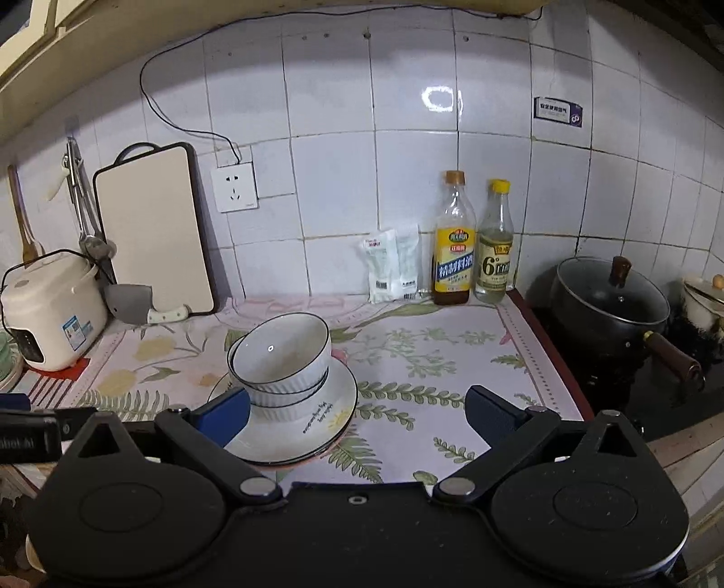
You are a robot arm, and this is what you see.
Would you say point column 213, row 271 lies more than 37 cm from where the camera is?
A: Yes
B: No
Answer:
A: Yes
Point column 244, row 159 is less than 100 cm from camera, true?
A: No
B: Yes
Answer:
B: Yes
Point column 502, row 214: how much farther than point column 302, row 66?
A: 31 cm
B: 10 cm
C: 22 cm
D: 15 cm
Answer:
B: 10 cm
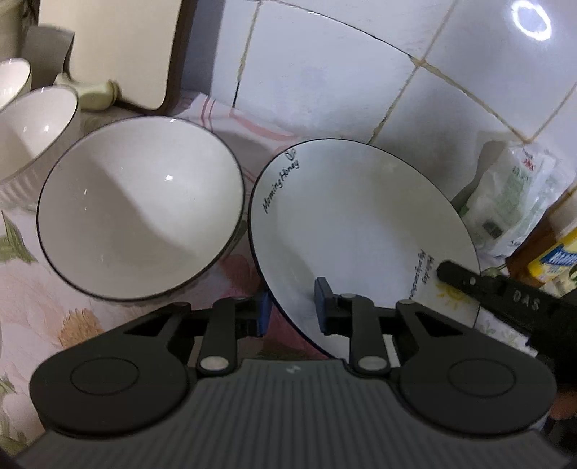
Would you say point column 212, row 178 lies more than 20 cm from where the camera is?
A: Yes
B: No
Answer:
B: No
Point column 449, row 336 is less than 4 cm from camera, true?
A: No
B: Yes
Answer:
A: No
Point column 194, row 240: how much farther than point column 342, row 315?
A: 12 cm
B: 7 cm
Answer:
B: 7 cm
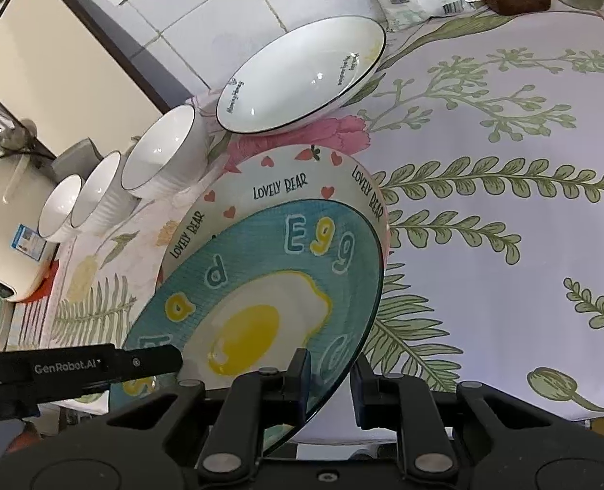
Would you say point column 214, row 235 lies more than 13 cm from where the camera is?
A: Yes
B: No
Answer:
A: Yes
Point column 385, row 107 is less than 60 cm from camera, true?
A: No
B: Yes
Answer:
B: Yes
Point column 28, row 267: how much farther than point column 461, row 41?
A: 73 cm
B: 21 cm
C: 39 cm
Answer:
B: 21 cm
